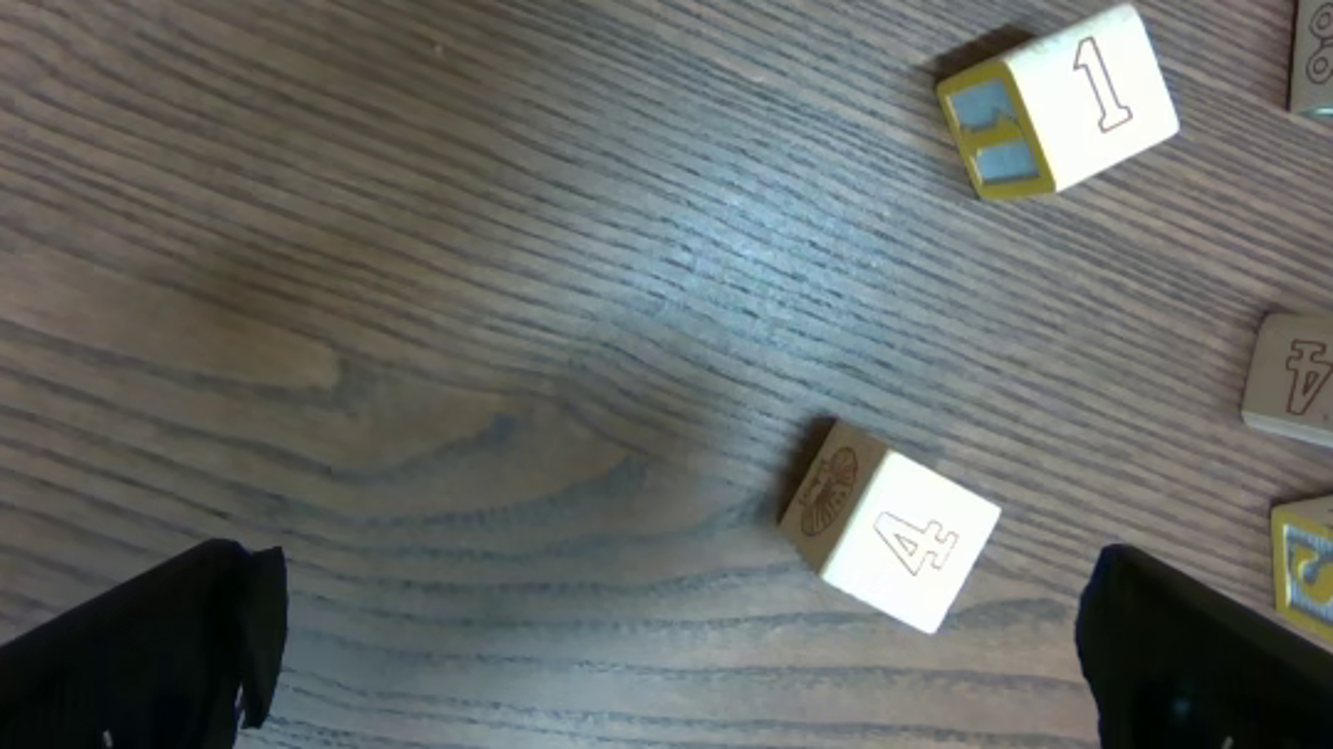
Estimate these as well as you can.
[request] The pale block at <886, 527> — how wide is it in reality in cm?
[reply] About 3.9 centimetres.
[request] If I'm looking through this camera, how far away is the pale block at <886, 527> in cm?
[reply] About 16.2 centimetres.
